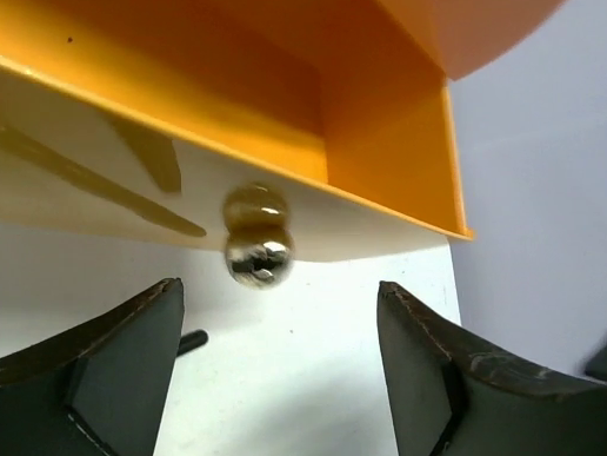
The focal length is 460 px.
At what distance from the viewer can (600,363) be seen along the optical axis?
20.2cm

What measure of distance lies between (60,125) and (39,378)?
4.2 centimetres

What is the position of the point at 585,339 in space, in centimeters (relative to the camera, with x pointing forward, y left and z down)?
(66.7, -40.8, 16.2)

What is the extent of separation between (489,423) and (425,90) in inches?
7.87

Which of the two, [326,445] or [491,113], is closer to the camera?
[326,445]

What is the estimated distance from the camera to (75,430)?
0.077m

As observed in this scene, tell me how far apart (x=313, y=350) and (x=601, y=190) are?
519 millimetres

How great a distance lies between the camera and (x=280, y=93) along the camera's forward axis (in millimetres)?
242

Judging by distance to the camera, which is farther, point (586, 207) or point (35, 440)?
point (586, 207)

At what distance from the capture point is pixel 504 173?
0.736 metres

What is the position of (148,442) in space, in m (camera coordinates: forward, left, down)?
(0.115, 0.040, 0.055)

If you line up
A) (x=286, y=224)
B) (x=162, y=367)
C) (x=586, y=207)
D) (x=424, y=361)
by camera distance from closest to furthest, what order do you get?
(x=424, y=361) → (x=162, y=367) → (x=286, y=224) → (x=586, y=207)

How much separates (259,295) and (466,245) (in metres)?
0.513

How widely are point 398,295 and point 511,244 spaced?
67.2 cm

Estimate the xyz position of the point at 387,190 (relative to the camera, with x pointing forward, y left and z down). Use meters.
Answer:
(0.243, -0.044, -0.020)

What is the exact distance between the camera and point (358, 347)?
0.455m

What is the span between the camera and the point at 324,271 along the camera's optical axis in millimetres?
427

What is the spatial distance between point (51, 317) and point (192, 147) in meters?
0.179

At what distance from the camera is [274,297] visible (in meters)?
0.364

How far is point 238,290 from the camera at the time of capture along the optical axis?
1.091 feet

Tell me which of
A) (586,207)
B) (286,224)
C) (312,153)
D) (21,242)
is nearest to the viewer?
(286,224)

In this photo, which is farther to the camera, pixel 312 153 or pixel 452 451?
pixel 312 153

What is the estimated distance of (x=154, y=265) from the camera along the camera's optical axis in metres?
0.278
